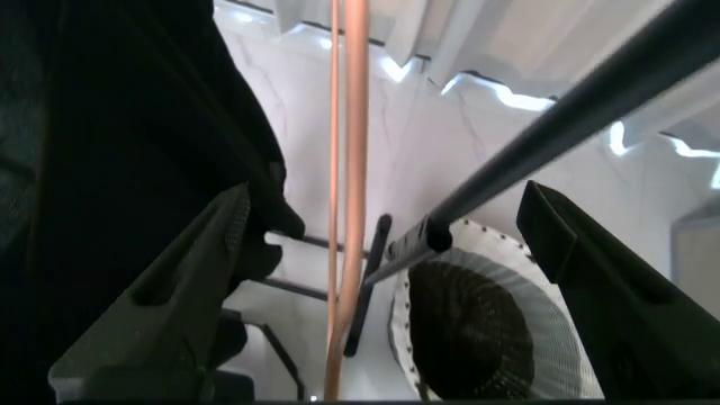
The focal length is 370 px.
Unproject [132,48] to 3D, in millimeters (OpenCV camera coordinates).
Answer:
(-147, -101, 237)

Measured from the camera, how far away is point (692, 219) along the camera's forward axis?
1.144m

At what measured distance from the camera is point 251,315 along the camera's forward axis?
996 millimetres

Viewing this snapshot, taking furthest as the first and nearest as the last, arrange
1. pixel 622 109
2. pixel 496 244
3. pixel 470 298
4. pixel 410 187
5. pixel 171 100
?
pixel 410 187, pixel 470 298, pixel 496 244, pixel 171 100, pixel 622 109

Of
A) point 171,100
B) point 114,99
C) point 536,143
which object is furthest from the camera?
point 171,100

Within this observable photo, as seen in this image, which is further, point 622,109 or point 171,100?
point 171,100

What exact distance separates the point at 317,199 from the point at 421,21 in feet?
1.930

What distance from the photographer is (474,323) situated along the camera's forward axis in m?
0.961

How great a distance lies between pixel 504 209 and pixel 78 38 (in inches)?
43.95

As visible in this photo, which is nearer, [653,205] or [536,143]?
[536,143]

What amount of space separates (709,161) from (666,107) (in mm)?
370

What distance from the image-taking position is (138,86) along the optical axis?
253 millimetres

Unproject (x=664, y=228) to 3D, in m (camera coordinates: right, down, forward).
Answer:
(0.997, 0.085, 1.168)

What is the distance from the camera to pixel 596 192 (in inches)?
46.13

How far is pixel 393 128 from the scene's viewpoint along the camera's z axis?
3.824 ft

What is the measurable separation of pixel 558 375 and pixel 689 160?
972 millimetres

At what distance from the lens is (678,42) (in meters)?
0.095

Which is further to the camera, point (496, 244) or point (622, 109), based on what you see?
point (496, 244)

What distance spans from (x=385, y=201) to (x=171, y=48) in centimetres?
86.4

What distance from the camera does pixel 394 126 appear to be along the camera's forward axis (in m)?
1.168

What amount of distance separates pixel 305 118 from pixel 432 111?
41.1 centimetres

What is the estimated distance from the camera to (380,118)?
117.1cm

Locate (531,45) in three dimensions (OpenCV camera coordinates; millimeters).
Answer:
(497, -449, 1032)
